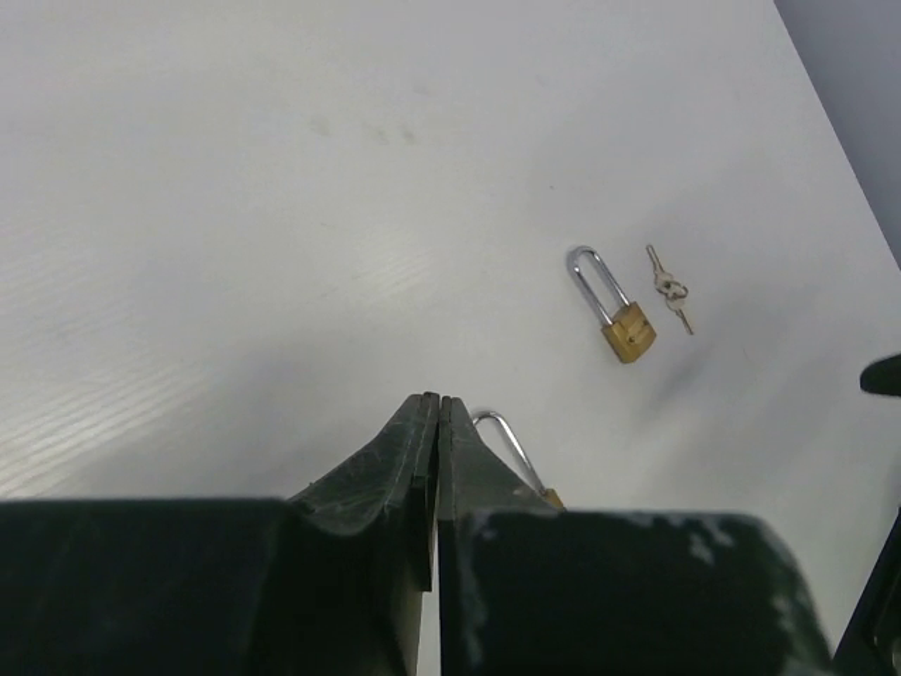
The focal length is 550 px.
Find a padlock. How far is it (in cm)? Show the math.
Location: (629, 334)
Edges: (576, 248), (642, 354)
Size in the image = √((642 − 576)² + (354 − 248)²) = 125 px
True size ≈ 7.5 cm
Distance = focal length × true size / size in the image = 550 × 7.5 / 125 = 33.0 cm
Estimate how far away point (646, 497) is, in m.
0.322
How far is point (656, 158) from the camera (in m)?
0.388
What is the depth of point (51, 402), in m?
0.188
